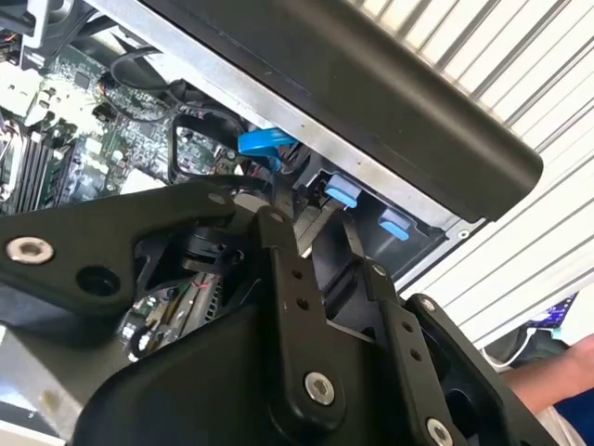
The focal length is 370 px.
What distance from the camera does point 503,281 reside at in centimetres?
40.1

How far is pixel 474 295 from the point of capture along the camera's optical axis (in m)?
0.418

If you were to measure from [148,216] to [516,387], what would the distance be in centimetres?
74.9

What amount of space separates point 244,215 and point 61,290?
0.226 feet

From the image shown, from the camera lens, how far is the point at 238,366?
0.074 m

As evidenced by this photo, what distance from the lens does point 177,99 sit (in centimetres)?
29.3

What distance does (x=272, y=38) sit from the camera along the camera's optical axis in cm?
12.9

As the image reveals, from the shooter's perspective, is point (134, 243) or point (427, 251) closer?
point (134, 243)

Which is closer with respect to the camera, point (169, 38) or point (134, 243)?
point (134, 243)

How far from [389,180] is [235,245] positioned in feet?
0.248

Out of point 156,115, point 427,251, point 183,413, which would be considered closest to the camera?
point 183,413

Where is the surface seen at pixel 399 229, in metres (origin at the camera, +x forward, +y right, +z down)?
(0.179, 0.051, 0.004)

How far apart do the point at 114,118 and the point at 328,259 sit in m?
0.255

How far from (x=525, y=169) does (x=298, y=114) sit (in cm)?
9.8

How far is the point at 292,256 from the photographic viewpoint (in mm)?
105

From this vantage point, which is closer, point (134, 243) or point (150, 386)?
point (150, 386)

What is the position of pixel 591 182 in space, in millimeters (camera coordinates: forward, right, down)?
(323, 263, -35)

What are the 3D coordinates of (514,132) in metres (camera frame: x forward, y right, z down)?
(0.306, 0.184, -0.075)

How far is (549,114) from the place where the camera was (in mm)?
294

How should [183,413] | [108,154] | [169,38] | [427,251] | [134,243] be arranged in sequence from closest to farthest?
[183,413] → [134,243] → [169,38] → [427,251] → [108,154]

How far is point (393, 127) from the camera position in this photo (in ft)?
0.470

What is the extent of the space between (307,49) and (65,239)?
0.327ft

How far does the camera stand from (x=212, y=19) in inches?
4.99
